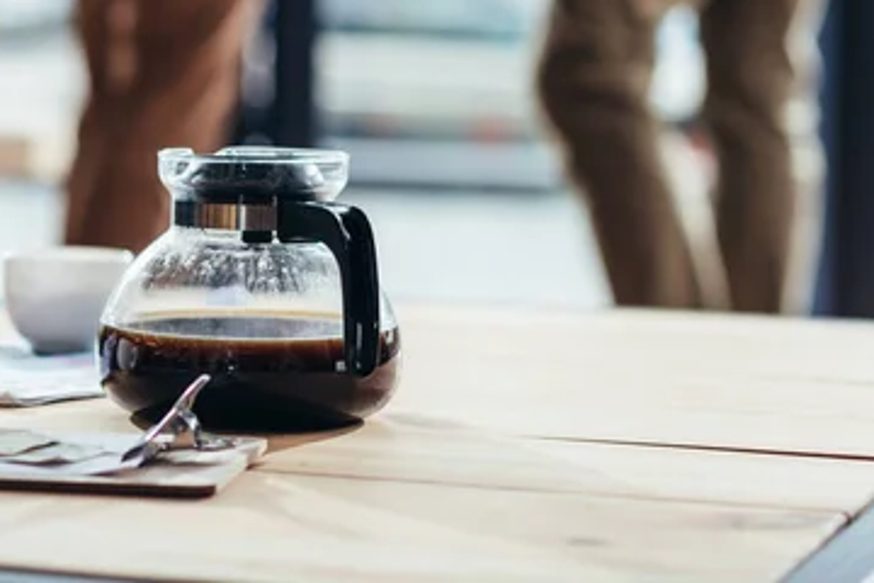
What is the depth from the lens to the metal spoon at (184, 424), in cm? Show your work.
Edge pixels: (122, 462), (211, 376)
True size across the view: about 6.1 cm
Size in the image = sqrt((211 - 122)^2 + (462 - 376)^2) = 124 px
Focal length: about 4130 px
Depth = focal length * true size / size in the image = 4130 * 6.1 / 124 = 203.2 cm
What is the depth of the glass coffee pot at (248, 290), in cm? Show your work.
Edge pixels: (97, 336), (400, 336)
True size across the view: about 15.6 cm
Size in the image = 400 - 97 = 303 px
Depth = focal length * true size / size in the image = 4130 * 15.6 / 303 = 212.6 cm
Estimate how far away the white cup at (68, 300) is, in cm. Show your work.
Edge pixels: (3, 262), (131, 262)
True size across the view: about 7.5 cm
Size in the image = 131 - 3 = 128 px
Depth = focal length * true size / size in the image = 4130 * 7.5 / 128 = 242.0 cm
